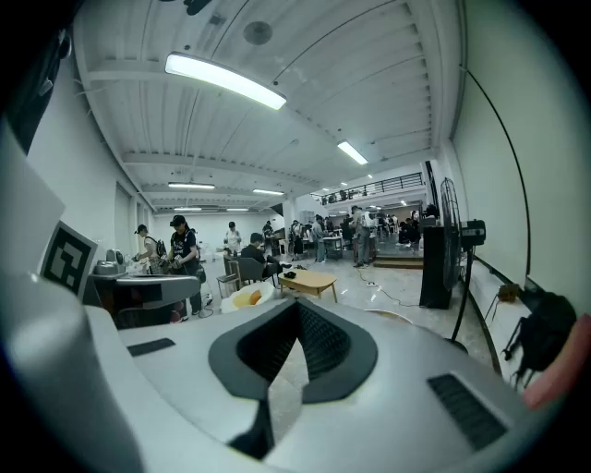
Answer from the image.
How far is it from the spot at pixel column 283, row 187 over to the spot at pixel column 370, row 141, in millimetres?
Roughly 3669 mm.
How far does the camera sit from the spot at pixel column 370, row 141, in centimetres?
269.4 cm or so.
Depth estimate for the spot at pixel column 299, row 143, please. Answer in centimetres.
Close to 270.5 cm.
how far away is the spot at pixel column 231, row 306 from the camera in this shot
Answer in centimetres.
Around 181.4 cm.
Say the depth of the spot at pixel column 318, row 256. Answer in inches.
Approximately 196.2 in.
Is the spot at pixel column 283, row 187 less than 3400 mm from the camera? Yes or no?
No
